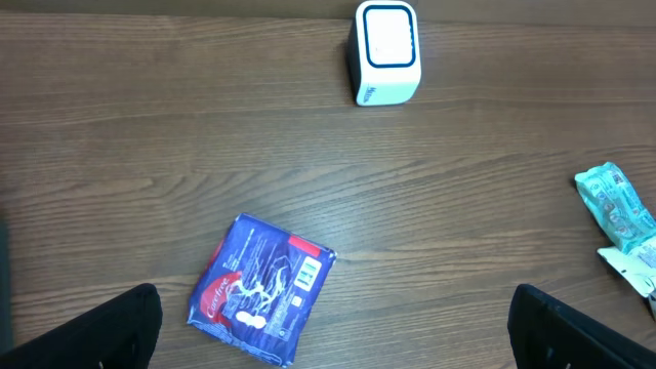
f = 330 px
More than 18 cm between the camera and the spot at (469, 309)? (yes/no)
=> Yes.
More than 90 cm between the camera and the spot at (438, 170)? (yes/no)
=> No.
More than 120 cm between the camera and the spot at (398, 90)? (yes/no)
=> No.
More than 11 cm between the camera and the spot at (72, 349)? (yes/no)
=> No.
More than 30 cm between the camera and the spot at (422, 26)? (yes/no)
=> Yes.
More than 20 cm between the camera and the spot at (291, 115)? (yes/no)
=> Yes.
